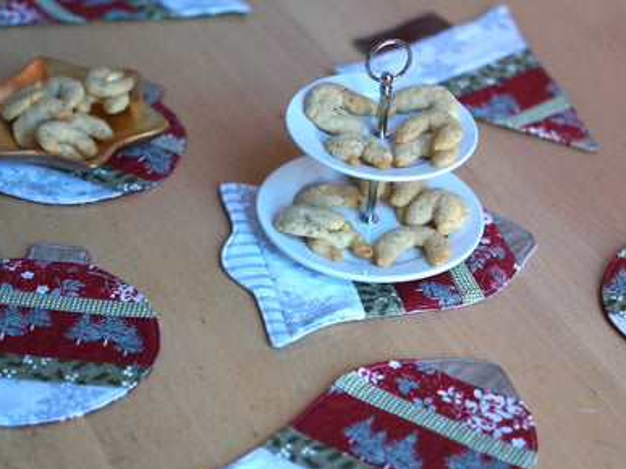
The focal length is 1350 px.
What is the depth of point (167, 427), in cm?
82.7
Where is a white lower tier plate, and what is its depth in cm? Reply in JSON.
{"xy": [371, 232], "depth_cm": 93.9}
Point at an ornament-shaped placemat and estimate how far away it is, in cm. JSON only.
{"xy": [356, 299], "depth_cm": 90.8}
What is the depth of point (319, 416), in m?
0.836
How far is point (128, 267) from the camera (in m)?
0.919
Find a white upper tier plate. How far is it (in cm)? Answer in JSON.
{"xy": [364, 170], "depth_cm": 85.7}
